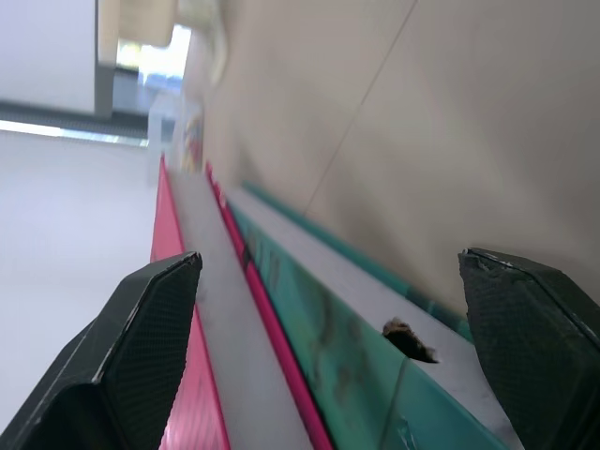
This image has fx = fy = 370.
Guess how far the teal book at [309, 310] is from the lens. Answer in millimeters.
about 125 millimeters
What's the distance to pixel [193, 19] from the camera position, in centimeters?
about 35.1 centimeters
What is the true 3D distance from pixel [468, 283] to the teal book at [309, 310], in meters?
about 0.054 meters
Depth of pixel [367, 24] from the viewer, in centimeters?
about 14.7 centimeters
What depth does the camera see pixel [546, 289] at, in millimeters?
about 68 millimeters
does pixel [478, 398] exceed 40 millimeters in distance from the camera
yes
